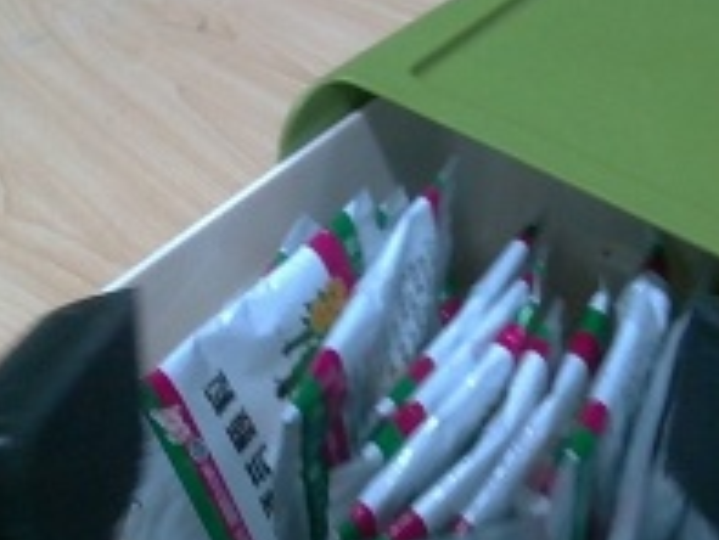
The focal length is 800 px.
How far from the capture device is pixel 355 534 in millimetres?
128

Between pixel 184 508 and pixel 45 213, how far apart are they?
0.224m

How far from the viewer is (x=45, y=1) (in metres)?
0.458

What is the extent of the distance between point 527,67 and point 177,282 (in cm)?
9.6

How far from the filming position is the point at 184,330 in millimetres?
168

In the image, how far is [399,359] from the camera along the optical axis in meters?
0.164

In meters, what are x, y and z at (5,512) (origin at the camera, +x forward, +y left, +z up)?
(0.063, 0.029, -0.020)

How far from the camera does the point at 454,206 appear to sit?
0.641 ft

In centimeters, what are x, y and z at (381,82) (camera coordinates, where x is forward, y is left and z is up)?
(17.6, -0.5, 4.1)

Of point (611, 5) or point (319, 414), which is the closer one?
point (319, 414)

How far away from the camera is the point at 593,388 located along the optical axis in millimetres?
148

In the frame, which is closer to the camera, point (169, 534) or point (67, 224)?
point (169, 534)

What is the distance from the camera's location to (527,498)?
0.428 feet

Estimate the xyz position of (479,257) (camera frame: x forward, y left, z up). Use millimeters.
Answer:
(196, -29, 3)

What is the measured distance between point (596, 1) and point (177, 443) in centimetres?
15.7

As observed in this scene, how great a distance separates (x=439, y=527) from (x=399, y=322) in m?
0.048

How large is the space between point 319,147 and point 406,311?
0.043 meters

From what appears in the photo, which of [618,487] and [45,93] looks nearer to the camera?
[618,487]

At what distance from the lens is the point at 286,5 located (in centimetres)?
45.6

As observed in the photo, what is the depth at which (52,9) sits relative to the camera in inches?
17.78

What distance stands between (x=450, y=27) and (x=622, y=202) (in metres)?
0.070

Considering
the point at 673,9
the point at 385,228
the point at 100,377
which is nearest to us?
the point at 100,377

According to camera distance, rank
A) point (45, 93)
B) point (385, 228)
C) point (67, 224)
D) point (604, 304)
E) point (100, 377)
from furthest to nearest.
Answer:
point (45, 93) > point (67, 224) > point (385, 228) > point (604, 304) > point (100, 377)
